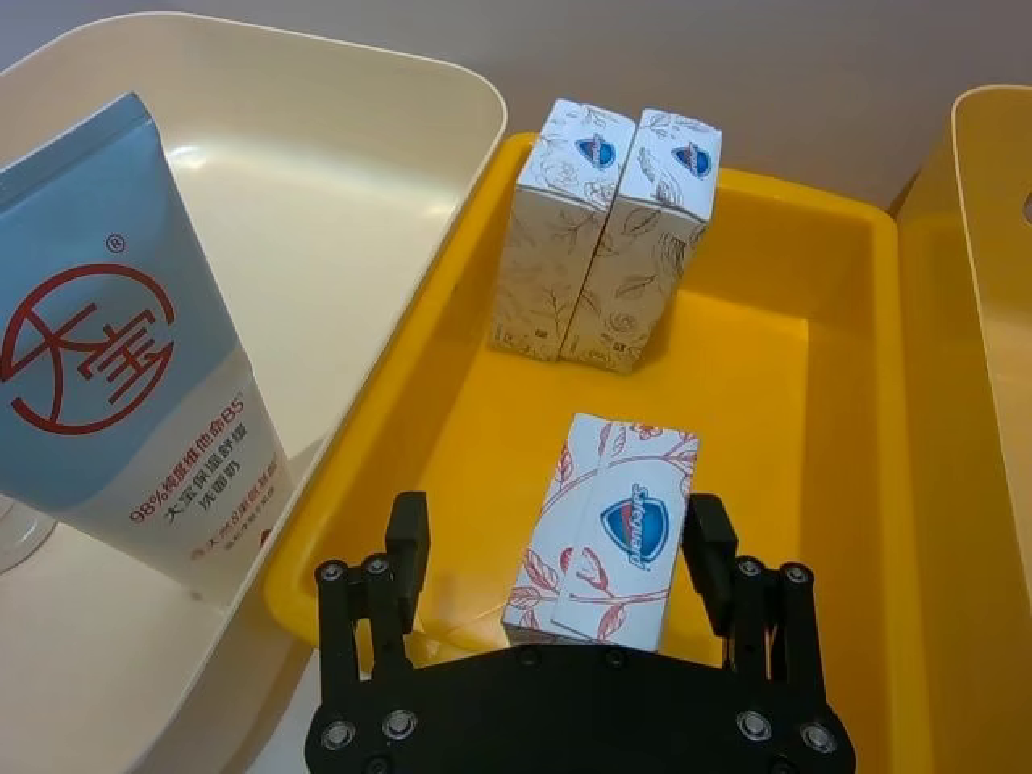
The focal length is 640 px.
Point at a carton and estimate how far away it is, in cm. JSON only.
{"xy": [661, 213], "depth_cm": 22.7}
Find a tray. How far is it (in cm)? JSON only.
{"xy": [771, 358], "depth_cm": 31.7}
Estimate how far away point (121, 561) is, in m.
0.25
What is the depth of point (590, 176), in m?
0.23
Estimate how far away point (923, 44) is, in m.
0.26
